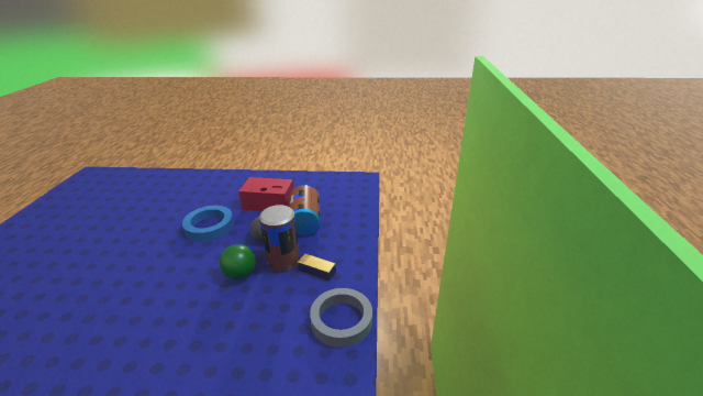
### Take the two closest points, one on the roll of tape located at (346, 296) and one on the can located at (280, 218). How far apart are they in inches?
4.3 inches

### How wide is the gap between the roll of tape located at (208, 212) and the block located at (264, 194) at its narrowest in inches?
1.4 inches

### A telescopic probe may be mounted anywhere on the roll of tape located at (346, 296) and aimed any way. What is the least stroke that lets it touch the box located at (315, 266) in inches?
1.8 inches

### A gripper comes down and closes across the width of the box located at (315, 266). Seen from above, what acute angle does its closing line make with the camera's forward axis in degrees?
26 degrees

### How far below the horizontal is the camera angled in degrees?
32 degrees

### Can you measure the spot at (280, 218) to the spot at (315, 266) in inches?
4.6 inches

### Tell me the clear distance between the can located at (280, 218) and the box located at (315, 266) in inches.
0.3 inches

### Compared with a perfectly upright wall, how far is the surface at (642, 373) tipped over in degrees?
0 degrees

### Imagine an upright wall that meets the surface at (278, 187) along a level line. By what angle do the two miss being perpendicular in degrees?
1 degree

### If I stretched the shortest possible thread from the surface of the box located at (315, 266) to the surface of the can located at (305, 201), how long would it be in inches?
3.3 inches

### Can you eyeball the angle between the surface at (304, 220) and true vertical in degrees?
0 degrees

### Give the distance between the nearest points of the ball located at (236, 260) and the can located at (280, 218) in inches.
0.9 inches

